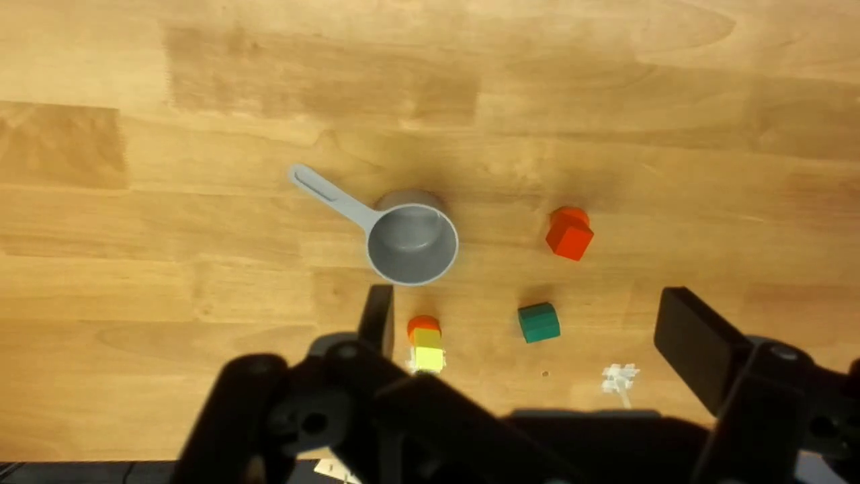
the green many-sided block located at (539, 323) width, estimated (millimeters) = 43
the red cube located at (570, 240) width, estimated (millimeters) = 45
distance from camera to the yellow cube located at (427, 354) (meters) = 0.520
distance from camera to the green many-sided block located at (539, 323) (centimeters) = 54.6
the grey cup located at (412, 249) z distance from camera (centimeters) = 51.9
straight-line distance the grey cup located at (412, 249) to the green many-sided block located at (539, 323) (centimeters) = 16.4
